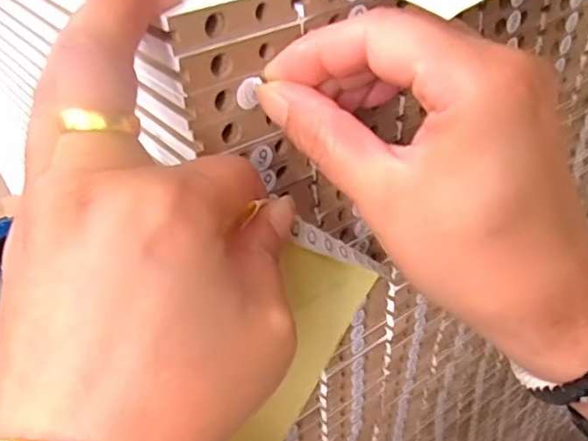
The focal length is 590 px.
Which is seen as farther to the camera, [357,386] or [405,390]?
[405,390]

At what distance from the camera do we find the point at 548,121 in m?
0.161

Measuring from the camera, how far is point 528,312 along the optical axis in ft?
0.560

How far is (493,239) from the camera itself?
0.538ft

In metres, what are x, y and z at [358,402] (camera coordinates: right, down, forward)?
(0.041, 0.115, 0.364)

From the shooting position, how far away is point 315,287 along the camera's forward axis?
249 mm

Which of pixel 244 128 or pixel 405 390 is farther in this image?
pixel 405 390

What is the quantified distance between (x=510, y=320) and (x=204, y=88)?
0.396ft

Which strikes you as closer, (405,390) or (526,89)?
(526,89)

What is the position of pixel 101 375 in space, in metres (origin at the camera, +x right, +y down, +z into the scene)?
(-0.047, 0.038, 0.142)

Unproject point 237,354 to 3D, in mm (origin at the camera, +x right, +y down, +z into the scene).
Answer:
(-15, 35, 152)

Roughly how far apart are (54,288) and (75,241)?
0.043 ft

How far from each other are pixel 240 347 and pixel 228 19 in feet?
0.346

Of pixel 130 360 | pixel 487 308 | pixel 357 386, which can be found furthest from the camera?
pixel 357 386

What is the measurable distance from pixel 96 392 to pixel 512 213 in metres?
0.118

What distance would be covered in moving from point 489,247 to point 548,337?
0.035m

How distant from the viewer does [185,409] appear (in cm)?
14.6

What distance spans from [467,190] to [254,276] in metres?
0.066

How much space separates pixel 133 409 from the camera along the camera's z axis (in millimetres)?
142

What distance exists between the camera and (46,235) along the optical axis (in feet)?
0.511

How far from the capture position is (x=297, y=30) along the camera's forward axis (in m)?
0.210

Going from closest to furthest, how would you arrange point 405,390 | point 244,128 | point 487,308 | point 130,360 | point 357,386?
1. point 130,360
2. point 487,308
3. point 244,128
4. point 357,386
5. point 405,390

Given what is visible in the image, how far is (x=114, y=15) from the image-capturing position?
162 millimetres
